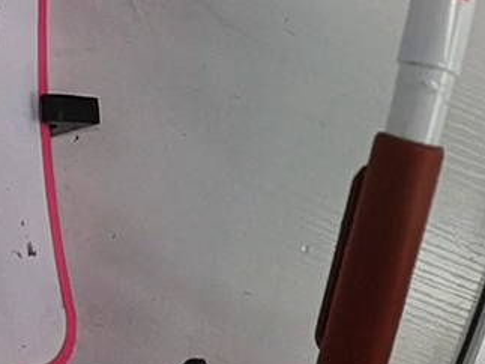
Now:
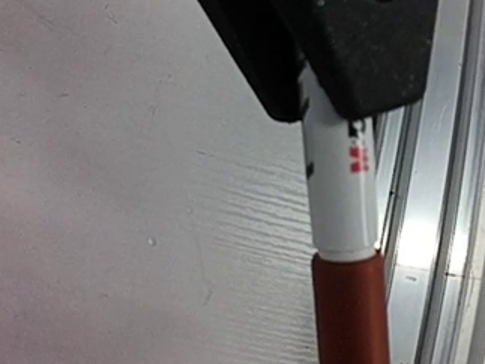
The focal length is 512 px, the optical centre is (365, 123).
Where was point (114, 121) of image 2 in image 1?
[284, 129]
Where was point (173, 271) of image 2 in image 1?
[320, 280]
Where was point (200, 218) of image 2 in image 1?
hidden
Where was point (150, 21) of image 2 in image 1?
[328, 40]
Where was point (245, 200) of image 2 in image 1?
hidden
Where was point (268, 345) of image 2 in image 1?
[397, 363]
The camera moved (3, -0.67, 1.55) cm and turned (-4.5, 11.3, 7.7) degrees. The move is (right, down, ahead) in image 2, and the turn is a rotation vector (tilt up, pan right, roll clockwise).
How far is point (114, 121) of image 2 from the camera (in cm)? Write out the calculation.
Match in image 1: (284, 129)
Lens distortion: too large to triangulate
Estimated depth ≈ 22.3 cm
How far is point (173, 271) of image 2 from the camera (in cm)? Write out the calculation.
Match in image 1: (320, 280)
Lens distortion: too large to triangulate
Estimated depth ≈ 21.8 cm
